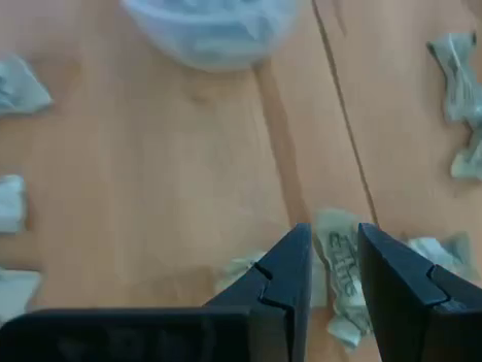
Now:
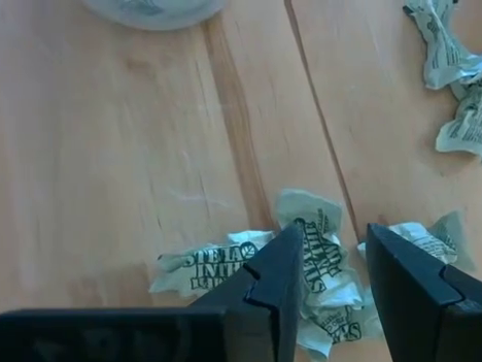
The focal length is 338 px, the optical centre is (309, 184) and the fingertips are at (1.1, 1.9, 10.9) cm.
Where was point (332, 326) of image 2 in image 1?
[359, 321]
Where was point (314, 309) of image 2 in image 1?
[346, 308]
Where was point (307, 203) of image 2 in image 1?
[341, 220]
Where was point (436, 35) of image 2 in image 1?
[455, 73]
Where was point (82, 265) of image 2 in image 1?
[162, 268]
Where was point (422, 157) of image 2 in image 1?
[439, 182]
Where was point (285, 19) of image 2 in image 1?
[325, 60]
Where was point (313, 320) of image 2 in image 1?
[345, 316]
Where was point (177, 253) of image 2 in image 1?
[237, 259]
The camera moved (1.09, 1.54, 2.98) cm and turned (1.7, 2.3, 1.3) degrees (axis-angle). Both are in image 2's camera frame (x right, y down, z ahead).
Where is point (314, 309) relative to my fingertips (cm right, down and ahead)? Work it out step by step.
Match in image 1: (346, 308)
Lens distortion: small
Corrected for the turn = (346, 308) rotated by (-1.7, -2.3, -1.3) degrees = (336, 318)
Disparity in x = 336 - 314 = 22 px
Pixels from centre = 336 - 309 = 27 px
Depth = (focal length * move right - pixels from centre * move ahead) / disparity = (338 * 1.09 - 27 * 2.98) / 22 = (368.42 - 80.46) / 22 = 287.96 / 22 = 13.1 cm
Right of the camera = (x - centre x) * depth / focal length = (314 - 309) * 13.1 / 338 = 0.2 cm
Down from the camera = (y - centre y) * depth / focal length = (309 - 184) * 13.1 / 338 = 4.8 cm
Offset = (right, down, depth) - fingertips = (0.2, 4.8, 13.1) - (1.1, 1.9, 10.9) = (-0.9, 2.9, 2.2) cm
If I closed now, would that point be between the fingertips? no
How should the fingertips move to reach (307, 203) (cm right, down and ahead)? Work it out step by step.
Match in image 1: (341, 220)
Lens distortion: small
Corrected for the turn = (341, 220) rotated by (-1.7, -2.3, -1.3) degrees = (328, 229)
Disparity in y = 229 - 203 = 26 px
Pixels from centre = 229 - 184 = 45 px
Depth = (focal length * move down - pixels from centre * move ahead) / disparity = (338 * 1.54 - 45 * 2.98) / 26 = (520.52 - 134.1) / 26 = 386.42 / 26 = 14.9 cm
Right of the camera = (x - centre x) * depth / focal length = (307 - 309) * 14.9 / 338 = -0.1 cm
Down from the camera = (y - centre y) * depth / focal length = (203 - 184) * 14.9 / 338 = 0.8 cm
Offset = (right, down, depth) - fingertips = (-0.1, 0.8, 14.9) - (1.1, 1.9, 10.9) = (-1.2, -1.1, 4.0) cm
If I closed now, would that point be between the fingertips? no
